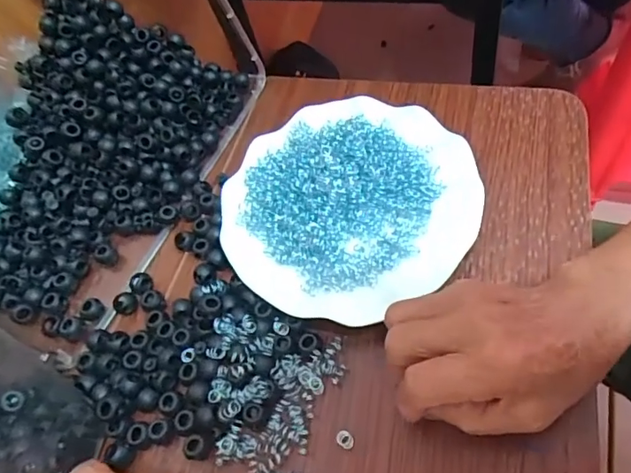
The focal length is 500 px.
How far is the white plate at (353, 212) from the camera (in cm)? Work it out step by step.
Edges: (219, 205), (484, 205)
Actual span ≈ 19.3 cm
Apparent span = 484 - 219 = 265 px
Depth = focal length * actual span / apparent span = 500 * 19.3 / 265 = 36.4 cm
